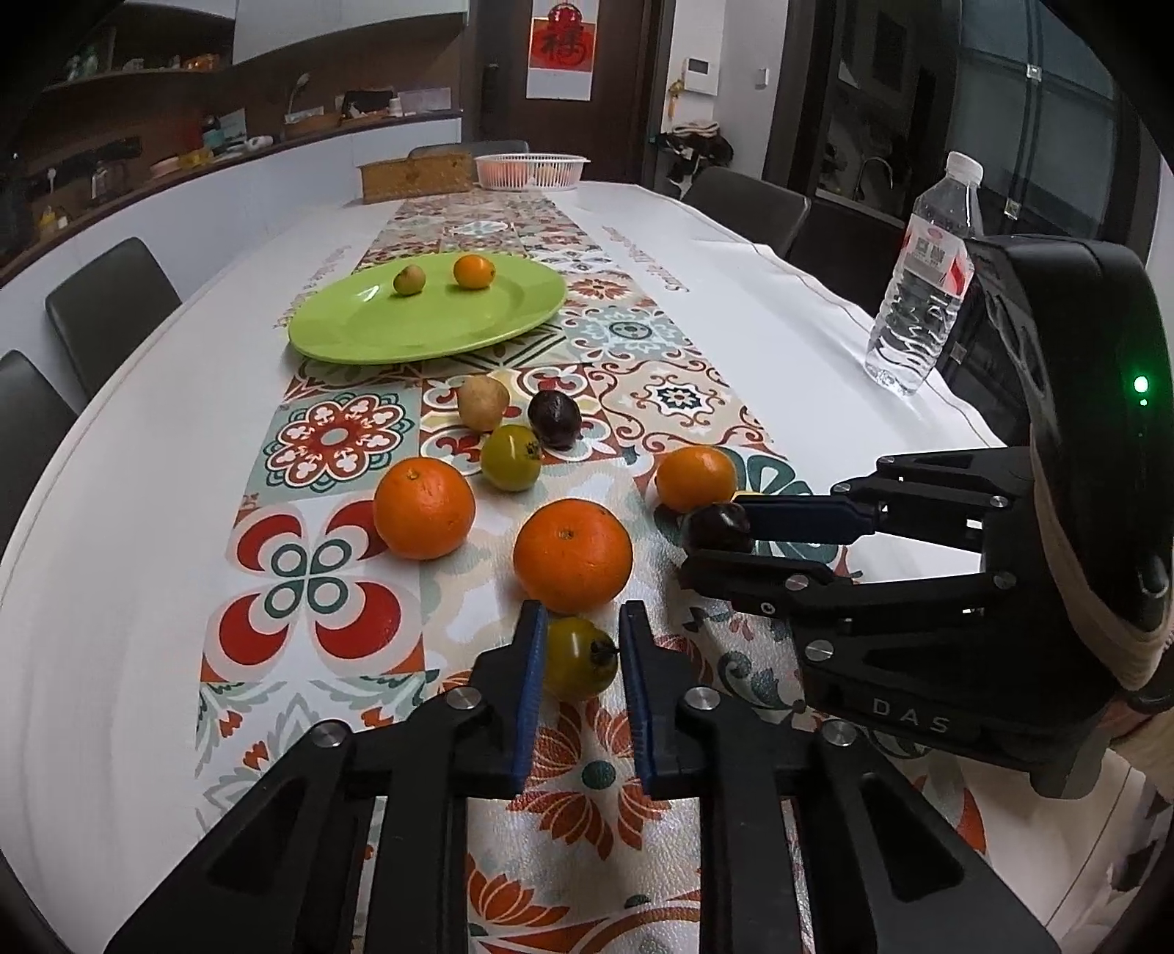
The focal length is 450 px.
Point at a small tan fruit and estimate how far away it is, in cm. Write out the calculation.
Location: (483, 398)
Edges: (468, 427), (492, 378)
Span in pixels = √((492 − 468)² + (427 − 378)²) = 55 px
Physical span ≈ 2.7 cm
Depth = focal length × physical span ÷ span in pixels = 450 × 2.7 ÷ 55 = 22.1 cm
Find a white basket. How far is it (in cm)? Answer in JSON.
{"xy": [507, 170], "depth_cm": 76.5}
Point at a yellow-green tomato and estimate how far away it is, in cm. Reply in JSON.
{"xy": [580, 654], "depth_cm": 12.6}
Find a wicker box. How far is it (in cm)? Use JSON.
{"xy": [442, 173], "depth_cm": 76.7}
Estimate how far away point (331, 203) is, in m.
0.840
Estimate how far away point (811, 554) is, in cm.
18.6
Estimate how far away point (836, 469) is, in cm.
23.2
